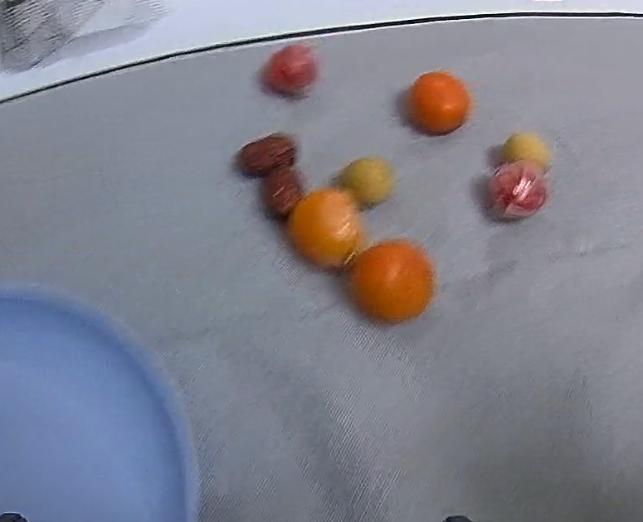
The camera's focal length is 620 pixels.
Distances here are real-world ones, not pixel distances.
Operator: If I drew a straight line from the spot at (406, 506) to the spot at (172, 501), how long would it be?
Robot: 9.4 cm.
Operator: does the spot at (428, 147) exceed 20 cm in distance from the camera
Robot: Yep.
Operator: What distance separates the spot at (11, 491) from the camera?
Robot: 22.6 cm.
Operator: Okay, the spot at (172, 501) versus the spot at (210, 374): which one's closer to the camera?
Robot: The spot at (172, 501).
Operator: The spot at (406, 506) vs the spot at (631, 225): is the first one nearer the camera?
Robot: Yep.
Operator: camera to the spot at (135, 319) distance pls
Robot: 28.3 cm.
